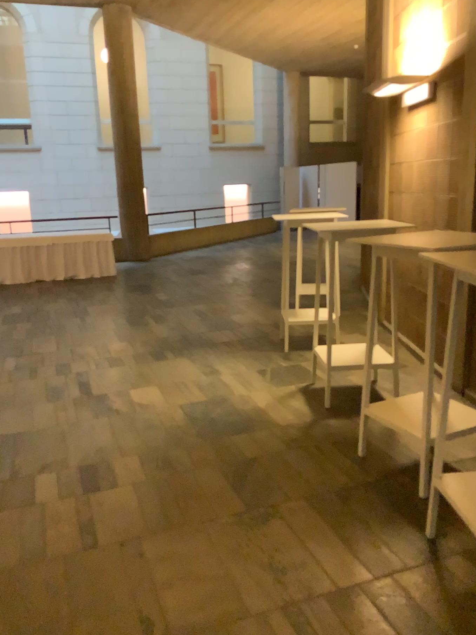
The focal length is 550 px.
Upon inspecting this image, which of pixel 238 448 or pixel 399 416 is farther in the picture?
pixel 238 448

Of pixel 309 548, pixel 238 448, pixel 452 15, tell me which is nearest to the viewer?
pixel 309 548

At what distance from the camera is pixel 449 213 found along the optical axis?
3.83 meters

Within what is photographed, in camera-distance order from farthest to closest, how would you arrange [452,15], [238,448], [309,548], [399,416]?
[452,15] → [238,448] → [399,416] → [309,548]

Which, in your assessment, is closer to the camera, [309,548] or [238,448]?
[309,548]

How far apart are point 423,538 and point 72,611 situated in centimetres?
139

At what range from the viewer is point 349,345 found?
400cm

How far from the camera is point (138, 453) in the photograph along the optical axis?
122 inches

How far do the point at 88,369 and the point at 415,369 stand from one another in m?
2.56

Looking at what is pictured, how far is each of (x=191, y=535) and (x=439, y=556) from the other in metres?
1.01

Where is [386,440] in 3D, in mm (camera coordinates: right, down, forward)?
(775, 641, 2898)

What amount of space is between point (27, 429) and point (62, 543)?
1285 mm

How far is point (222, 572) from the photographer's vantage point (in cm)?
214

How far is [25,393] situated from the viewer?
4.09m

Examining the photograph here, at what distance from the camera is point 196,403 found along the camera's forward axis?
3.80 m

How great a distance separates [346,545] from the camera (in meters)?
2.27

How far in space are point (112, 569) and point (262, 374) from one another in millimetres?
2304

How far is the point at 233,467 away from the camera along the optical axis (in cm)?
294

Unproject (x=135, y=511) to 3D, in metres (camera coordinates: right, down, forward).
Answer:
(-0.47, 0.89, 2.55)

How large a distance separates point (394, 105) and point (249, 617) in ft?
14.6

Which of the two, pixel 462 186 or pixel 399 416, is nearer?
pixel 399 416

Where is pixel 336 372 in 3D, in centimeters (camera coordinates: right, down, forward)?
(67, 37, 379)

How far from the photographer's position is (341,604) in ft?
6.46
